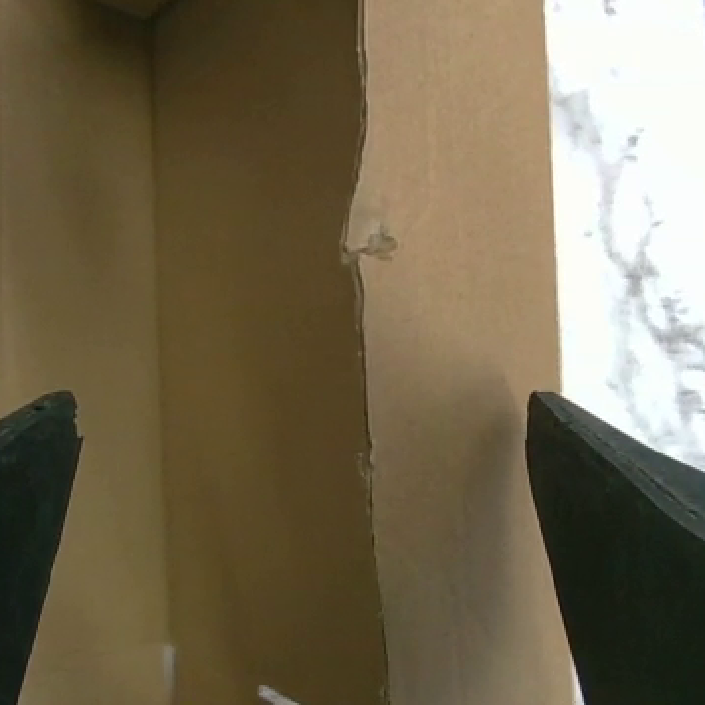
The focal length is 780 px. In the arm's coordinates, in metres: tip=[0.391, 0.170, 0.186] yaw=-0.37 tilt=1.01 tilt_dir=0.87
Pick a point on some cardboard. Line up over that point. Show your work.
Cardboard: at (214, 181)
Where the gripper would land: (116, 389)
Offset right in the picture ~ 0.026 m
Offset up in the picture ~ 0.074 m
Picture right, in the arm's axes = (cos(yaw), sin(yaw)) = (cos(-0.37), sin(-0.37)) = (0.932, -0.362)
Picture up, in the arm's axes = (-sin(yaw), cos(yaw)) = (0.362, 0.932)
Move = offset right * picture right + offset up * picture up = 0.026 * (0.932, -0.362) + 0.074 * (0.362, 0.932) = (0.051, 0.060) m
Goal = tip + move = (0.391, 0.170) + (0.051, 0.060) = (0.442, 0.230) m
Length of the move = sqrt(0.051**2 + 0.060**2) = 0.079 m
Lined up before moving (within 0.02 m)? 0.079 >= 0.02, so no
